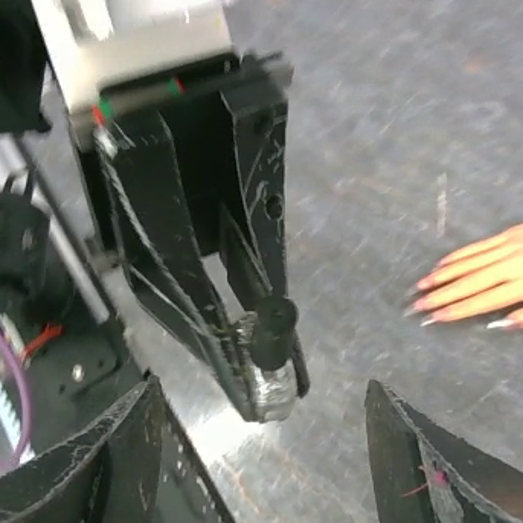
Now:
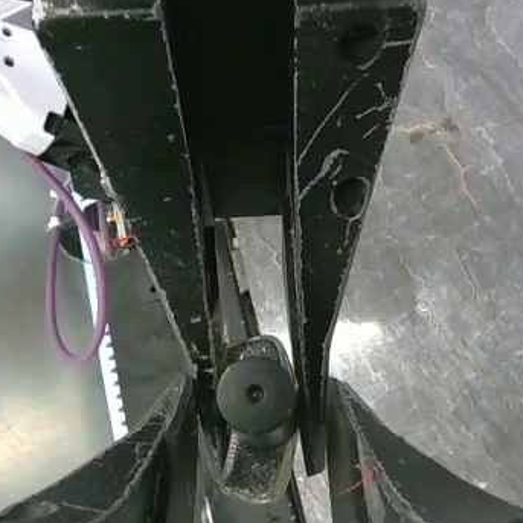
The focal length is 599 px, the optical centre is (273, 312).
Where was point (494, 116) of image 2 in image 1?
[309, 190]
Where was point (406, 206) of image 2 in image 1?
hidden
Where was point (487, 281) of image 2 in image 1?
[339, 311]
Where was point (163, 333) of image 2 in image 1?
[80, 425]
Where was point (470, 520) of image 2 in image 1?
on the gripper
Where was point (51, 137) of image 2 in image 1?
out of view
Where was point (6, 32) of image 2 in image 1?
out of view
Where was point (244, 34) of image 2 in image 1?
[183, 121]
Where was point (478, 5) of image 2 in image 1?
hidden
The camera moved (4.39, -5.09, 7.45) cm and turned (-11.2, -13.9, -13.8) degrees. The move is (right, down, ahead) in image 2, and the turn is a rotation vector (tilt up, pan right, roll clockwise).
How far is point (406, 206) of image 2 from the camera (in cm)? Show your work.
Same point in image 1: hidden, so can't triangulate
Estimated depth ≈ 45.2 cm
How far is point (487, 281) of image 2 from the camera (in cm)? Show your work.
Same point in image 1: (339, 311)
Lens distortion: small
Without the rotation = (339, 311) rotated by (11.2, 13.9, 13.8) degrees = (508, 225)
Parallax in y = 225 - 281 = -56 px
Pixels from centre = 225 - 312 = -87 px
Depth = (focal length × move down - pixels from centre × move ahead) / parallax = (599 × (-5.09) - (-87) × 7.45) / (-56) = (-3048.91 - (-648.15)) / (-56) = -2400.76 / (-56) = 42.9 cm
